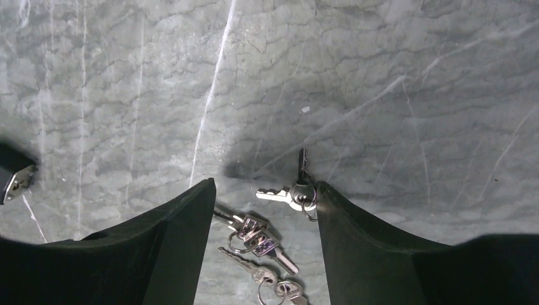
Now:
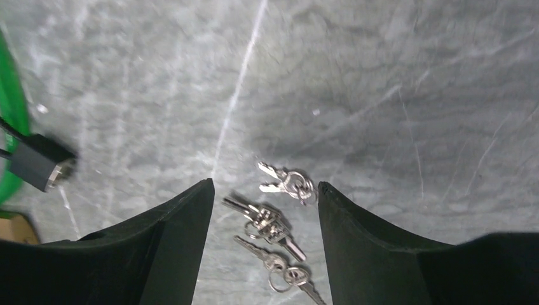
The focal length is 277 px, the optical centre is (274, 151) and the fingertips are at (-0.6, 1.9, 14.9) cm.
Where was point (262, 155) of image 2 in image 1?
[245, 160]
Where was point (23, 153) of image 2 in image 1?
out of view
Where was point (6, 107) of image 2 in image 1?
out of view
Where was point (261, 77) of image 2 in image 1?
[240, 69]
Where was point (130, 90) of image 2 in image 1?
[90, 87]
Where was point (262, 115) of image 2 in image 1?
[243, 113]
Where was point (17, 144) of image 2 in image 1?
out of view
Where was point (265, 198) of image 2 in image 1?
[250, 207]
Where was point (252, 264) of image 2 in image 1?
[240, 277]
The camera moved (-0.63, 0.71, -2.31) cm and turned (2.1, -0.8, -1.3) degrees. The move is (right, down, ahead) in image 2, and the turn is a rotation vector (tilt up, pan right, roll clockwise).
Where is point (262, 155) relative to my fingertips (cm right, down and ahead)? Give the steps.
Same point in image 1: (245, 160)
Lens distortion: small, but the parallax is too slight for a reliable depth
Estimated depth ≈ 17.8 cm
Right of the camera = (x - centre x) · depth / focal length = (262 - 274) · 17.8 / 277 = -0.8 cm
Down from the camera = (y - centre y) · depth / focal length = (155 - 151) · 17.8 / 277 = 0.3 cm
From the fingertips = (right, down, depth) - fingertips = (-0.8, 0.3, 17.8) - (-0.6, 1.9, 14.9) = (-0.2, -1.6, 2.9) cm
Between the fingers? no
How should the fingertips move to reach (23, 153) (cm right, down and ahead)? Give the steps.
Same point in image 1: out of view, so can't triangulate
Estimated depth ≈ 19.7 cm
Right of the camera ≈ -18.2 cm
Down from the camera ≈ 0.2 cm
From the fingertips = (right, down, depth) - fingertips = (-18.2, 0.2, 19.7) - (-0.6, 1.9, 14.9) = (-17.6, -1.7, 4.8) cm
Between the fingers? no
